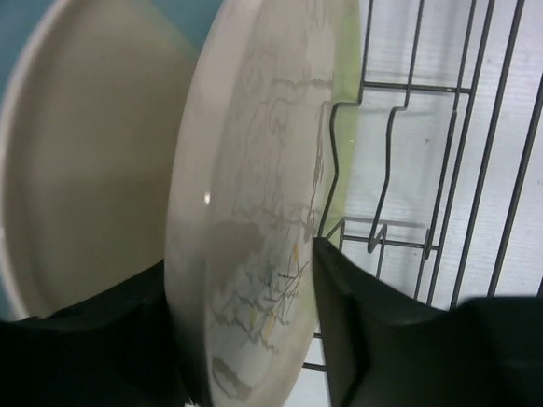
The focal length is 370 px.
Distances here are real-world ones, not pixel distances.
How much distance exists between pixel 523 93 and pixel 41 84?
0.910 ft

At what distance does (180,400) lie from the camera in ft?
0.348

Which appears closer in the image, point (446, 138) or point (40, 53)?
point (40, 53)

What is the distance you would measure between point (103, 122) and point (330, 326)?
9.5 centimetres

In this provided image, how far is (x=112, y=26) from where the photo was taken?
11.3 centimetres

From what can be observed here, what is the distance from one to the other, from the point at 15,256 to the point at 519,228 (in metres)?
0.304

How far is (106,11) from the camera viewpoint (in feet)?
0.364

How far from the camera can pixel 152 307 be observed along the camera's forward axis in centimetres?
8.3

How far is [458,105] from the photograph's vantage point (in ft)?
0.824

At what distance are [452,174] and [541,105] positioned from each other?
0.071m

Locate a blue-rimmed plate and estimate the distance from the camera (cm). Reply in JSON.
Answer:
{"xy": [76, 162], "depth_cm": 11.6}

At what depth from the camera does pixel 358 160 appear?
0.272 meters

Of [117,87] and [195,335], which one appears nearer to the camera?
[195,335]

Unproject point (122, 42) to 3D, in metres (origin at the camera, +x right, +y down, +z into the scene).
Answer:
(-0.048, -0.051, 0.116)

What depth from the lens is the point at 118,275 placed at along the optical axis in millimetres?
135

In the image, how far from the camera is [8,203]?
0.330ft

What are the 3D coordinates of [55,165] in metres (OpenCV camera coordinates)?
(-0.066, -0.011, 0.111)

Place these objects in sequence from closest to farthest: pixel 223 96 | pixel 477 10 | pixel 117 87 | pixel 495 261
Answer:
pixel 223 96
pixel 117 87
pixel 477 10
pixel 495 261
